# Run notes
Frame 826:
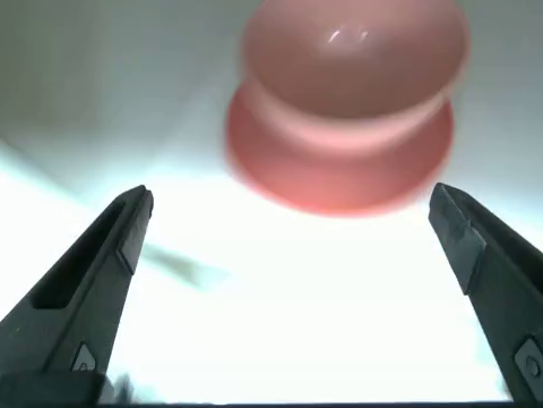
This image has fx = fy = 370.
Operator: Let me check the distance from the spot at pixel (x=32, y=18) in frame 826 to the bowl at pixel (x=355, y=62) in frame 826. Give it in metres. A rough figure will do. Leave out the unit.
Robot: 0.32
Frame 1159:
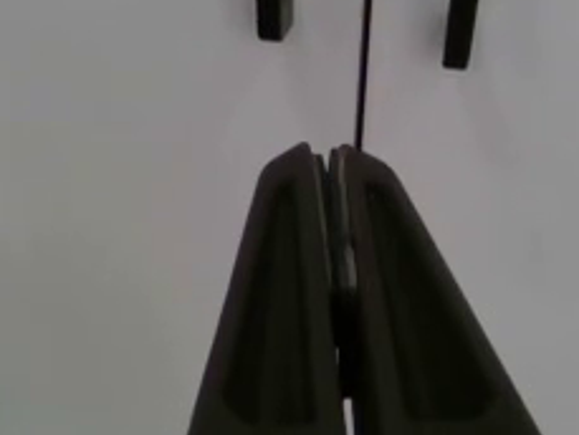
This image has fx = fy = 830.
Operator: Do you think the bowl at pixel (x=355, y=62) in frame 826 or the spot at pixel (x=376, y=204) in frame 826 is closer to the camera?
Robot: spot at pixel (x=376, y=204) in frame 826
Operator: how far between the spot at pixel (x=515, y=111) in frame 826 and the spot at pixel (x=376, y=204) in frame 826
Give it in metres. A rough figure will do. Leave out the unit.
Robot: 0.12
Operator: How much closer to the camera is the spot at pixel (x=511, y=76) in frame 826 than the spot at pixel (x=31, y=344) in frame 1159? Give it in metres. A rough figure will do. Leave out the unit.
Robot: 0.29
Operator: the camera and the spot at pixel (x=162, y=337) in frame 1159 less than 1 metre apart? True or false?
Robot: true
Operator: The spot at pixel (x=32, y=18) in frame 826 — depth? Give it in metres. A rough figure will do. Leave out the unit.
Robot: 0.36
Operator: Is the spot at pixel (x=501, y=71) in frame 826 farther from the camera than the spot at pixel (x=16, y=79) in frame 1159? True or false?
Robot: false
